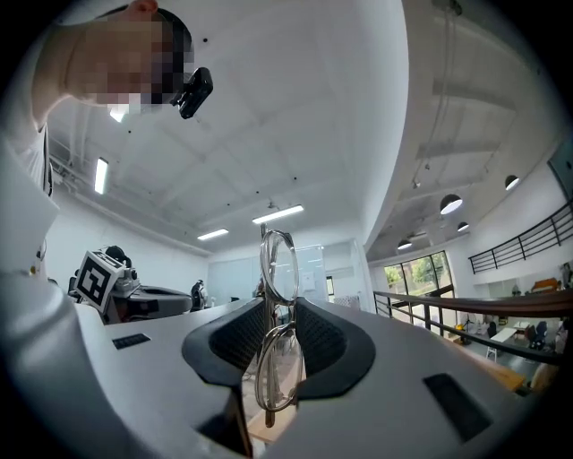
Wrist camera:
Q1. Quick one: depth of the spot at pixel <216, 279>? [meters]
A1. roughly 4.391 meters

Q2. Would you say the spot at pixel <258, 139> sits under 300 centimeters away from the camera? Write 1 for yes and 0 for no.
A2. 1

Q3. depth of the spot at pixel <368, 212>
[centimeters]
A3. roughly 222.5 centimeters

